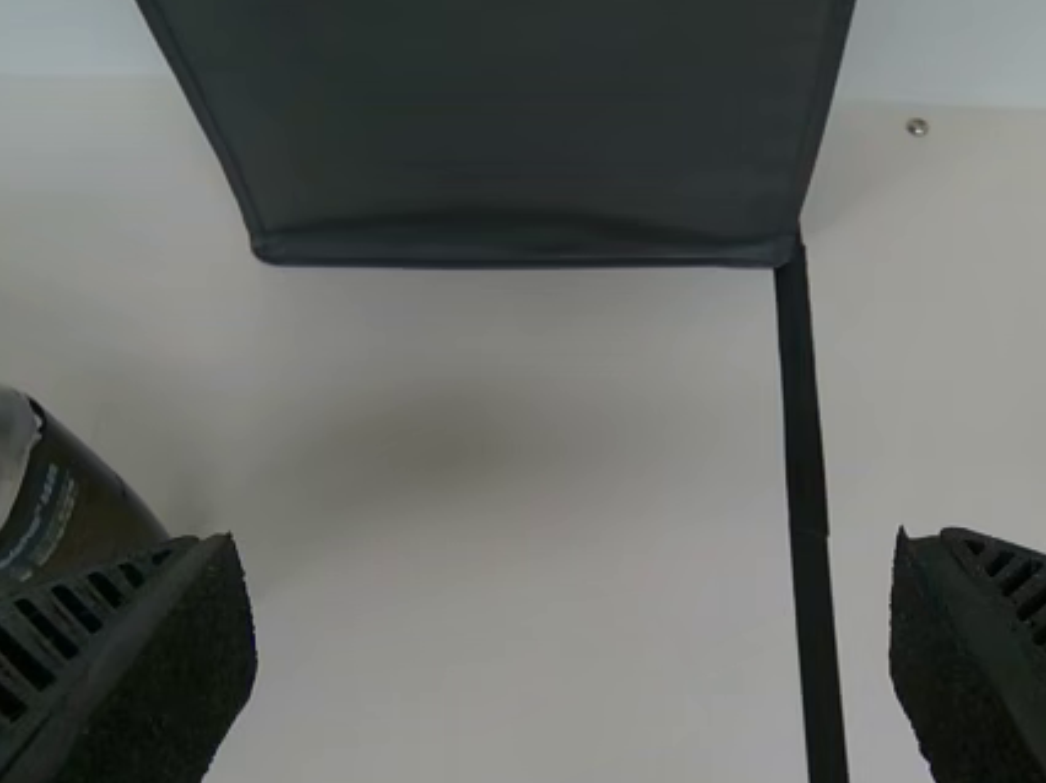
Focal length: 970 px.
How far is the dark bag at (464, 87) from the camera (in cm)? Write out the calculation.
Physical size ≈ 28.9 cm
Endpoints: (185, 87), (831, 87)
Size in pixels = 831 - 185 = 646 px
Distance from the camera = focal length * physical size / size in pixels = 970 * 28.9 / 646 = 43.4 cm
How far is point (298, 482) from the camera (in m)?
0.471
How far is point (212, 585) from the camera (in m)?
0.106
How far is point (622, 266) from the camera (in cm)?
53.3
